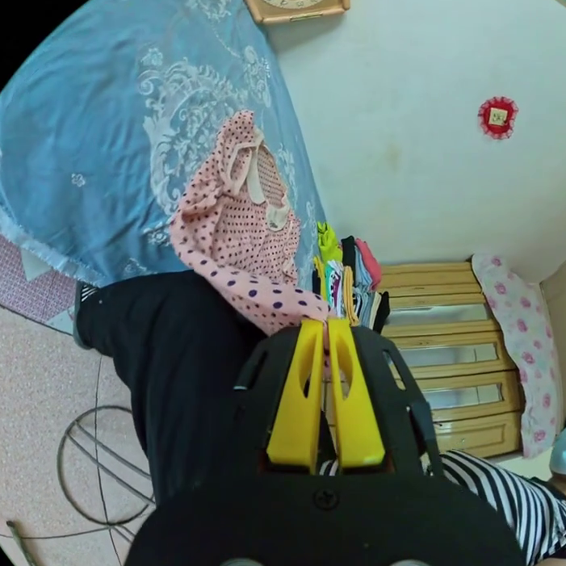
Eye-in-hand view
Query: distance camera the wooden dresser
Result: about 1.361 m
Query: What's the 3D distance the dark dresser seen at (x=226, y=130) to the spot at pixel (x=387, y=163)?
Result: dark dresser not found
